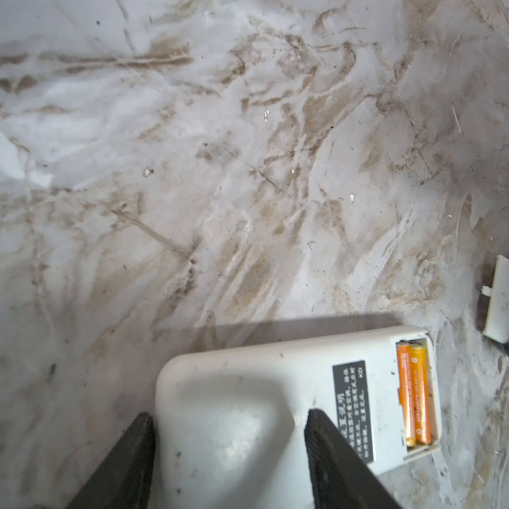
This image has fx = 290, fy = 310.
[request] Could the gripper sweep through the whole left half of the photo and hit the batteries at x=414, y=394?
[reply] No.
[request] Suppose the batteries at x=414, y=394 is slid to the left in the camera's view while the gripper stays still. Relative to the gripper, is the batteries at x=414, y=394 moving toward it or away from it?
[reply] Toward it.
